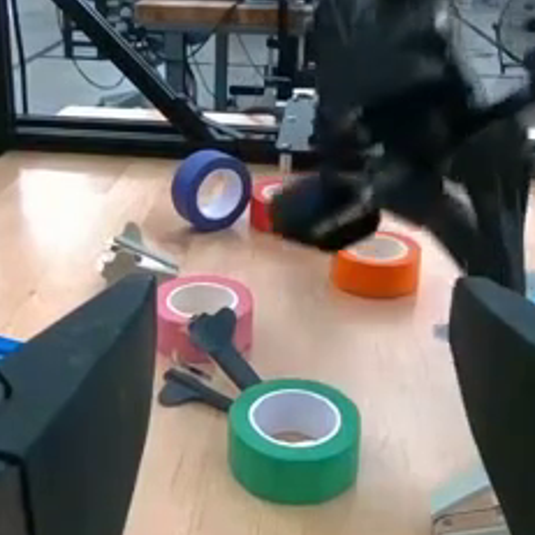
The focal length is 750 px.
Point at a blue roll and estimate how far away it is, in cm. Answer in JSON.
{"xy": [195, 184], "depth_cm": 58.9}
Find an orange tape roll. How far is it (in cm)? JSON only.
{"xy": [376, 267], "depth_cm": 49.7}
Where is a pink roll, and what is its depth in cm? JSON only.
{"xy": [195, 292], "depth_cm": 46.1}
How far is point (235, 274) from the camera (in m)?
0.535
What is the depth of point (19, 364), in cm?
7.7
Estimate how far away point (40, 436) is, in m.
0.064
